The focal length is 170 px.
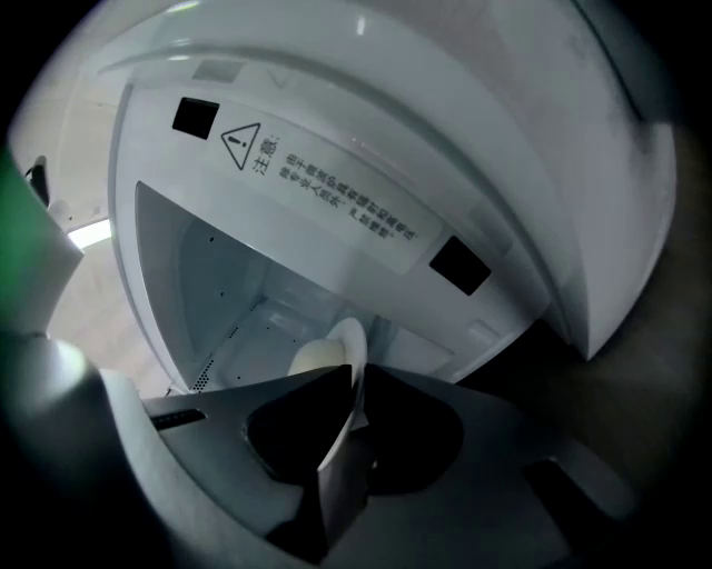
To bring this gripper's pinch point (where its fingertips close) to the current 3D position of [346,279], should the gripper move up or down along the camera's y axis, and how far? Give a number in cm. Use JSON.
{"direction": "up", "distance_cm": 5.4}

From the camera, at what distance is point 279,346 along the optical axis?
319 mm

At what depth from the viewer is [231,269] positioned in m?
0.217

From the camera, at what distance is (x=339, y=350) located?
136 mm

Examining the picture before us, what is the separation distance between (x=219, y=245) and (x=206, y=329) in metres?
0.131

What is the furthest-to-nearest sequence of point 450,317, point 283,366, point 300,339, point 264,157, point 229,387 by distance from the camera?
point 300,339 → point 283,366 → point 229,387 → point 450,317 → point 264,157

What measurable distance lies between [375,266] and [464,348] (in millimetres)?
63

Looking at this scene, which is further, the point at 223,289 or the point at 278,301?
the point at 278,301

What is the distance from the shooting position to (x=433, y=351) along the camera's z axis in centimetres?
8.4

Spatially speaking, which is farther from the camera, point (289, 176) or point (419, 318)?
point (419, 318)

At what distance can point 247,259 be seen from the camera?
0.809 feet

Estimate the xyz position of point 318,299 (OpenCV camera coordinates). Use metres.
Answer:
(-0.094, 0.037, 0.384)

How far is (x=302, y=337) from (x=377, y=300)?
354 millimetres

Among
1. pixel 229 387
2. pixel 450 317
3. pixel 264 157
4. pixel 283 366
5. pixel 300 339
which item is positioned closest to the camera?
pixel 264 157

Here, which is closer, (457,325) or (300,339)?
(457,325)

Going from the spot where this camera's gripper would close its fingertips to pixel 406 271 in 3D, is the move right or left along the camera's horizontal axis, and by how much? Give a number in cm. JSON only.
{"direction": "right", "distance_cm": 2.2}

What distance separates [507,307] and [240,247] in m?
0.289

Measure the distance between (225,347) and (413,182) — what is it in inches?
13.74

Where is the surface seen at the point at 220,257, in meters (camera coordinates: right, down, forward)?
(-0.178, -0.034, 0.179)

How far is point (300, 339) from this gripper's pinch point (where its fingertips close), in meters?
0.290

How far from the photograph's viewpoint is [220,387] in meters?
0.191

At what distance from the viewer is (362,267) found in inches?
2.00

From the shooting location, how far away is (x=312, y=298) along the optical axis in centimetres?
38.4

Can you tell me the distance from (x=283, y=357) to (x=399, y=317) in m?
0.323

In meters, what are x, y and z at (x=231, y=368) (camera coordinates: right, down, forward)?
(-0.215, 0.143, 0.226)

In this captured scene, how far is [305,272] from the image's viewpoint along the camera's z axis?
53 mm

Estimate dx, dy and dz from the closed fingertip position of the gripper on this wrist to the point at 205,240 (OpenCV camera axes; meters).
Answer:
(-0.154, -0.098, 0.030)
